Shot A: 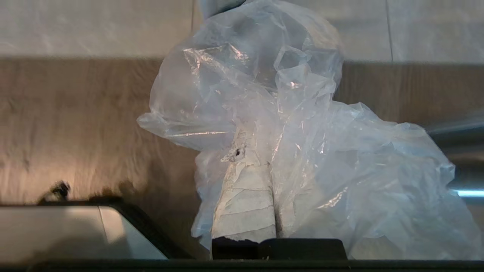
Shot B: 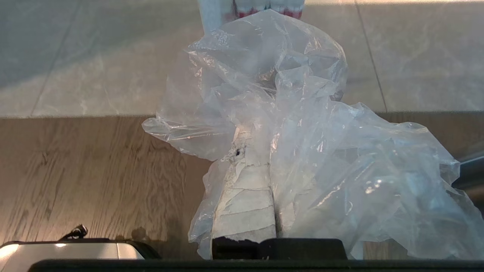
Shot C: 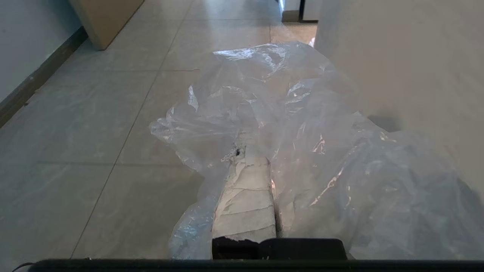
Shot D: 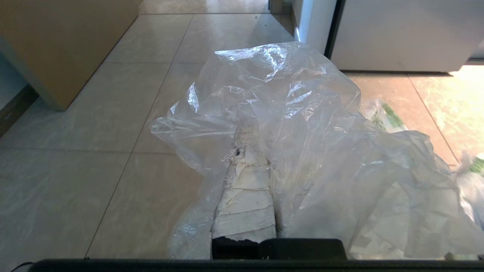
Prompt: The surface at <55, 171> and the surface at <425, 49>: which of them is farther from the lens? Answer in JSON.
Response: {"value": "surface at <425, 49>"}

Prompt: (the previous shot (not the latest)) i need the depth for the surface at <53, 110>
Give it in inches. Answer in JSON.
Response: {"value_in": 45.0}

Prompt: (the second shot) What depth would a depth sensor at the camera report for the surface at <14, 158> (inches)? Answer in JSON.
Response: {"value_in": 30.6}

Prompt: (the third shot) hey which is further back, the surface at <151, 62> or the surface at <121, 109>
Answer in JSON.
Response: {"value": "surface at <151, 62>"}

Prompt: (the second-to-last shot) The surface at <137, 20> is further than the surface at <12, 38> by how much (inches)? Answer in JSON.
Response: {"value_in": 24.0}

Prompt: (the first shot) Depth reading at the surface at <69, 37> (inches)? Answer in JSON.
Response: {"value_in": 28.8}

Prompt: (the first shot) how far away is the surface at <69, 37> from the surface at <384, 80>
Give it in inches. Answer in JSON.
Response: {"value_in": 37.6}

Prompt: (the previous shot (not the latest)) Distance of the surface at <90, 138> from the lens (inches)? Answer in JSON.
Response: {"value_in": 40.1}

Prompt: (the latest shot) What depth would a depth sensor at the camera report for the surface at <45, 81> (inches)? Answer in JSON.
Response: {"value_in": 39.5}

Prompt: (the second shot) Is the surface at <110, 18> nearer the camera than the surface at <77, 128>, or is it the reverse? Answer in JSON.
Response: {"value": "surface at <77, 128>"}

